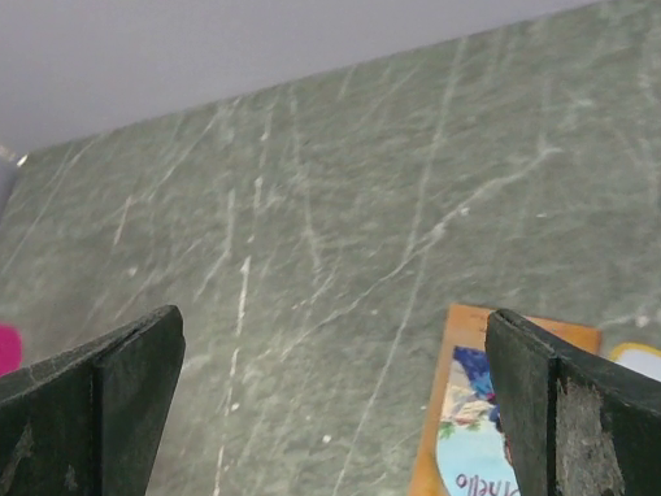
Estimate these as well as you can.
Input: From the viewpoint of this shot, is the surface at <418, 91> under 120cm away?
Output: Yes.
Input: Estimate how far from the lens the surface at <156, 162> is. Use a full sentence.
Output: The surface at <156, 162> has a depth from the camera of 77cm.
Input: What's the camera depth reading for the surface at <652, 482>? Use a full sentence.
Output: The photo places the surface at <652, 482> at a depth of 7cm.
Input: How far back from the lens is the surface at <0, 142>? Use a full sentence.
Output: In camera coordinates, the surface at <0, 142> has a depth of 91cm.
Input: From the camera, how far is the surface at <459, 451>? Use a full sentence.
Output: The surface at <459, 451> lies at roughly 42cm from the camera.
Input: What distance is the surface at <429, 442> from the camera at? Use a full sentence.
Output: The distance from the camera to the surface at <429, 442> comes out to 44cm.
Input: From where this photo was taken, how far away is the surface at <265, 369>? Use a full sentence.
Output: The z-distance from the camera to the surface at <265, 369> is 54cm.
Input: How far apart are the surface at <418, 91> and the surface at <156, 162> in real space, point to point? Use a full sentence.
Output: The actual distance between the surface at <418, 91> and the surface at <156, 162> is close to 40cm.
